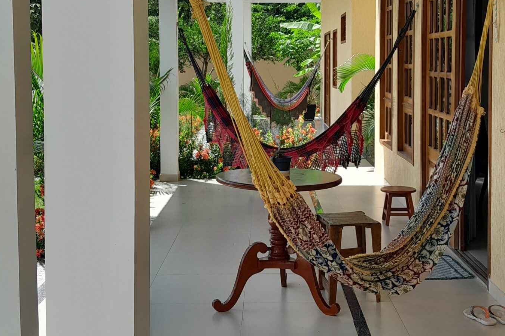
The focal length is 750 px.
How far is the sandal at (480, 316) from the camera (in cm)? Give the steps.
Opposite edges: (466, 309), (497, 323)
Real size ~ 19.2 cm
Size in the image = sqrt((497 - 466)**2 + (323 - 309)**2) = 34 px
Distance = focal length * real size / size in the image = 750 * 19.2 / 34 = 423.5 cm
